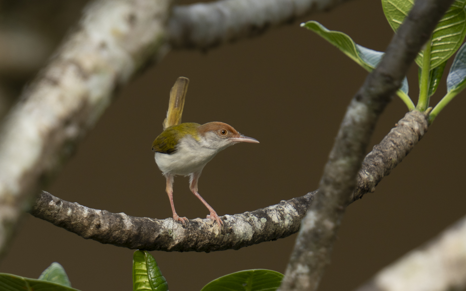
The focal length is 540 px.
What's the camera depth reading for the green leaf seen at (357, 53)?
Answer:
Somewhere near 11.3 inches.
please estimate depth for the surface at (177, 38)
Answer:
Roughly 6.4 inches.
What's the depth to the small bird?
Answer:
That's 13.0 inches.
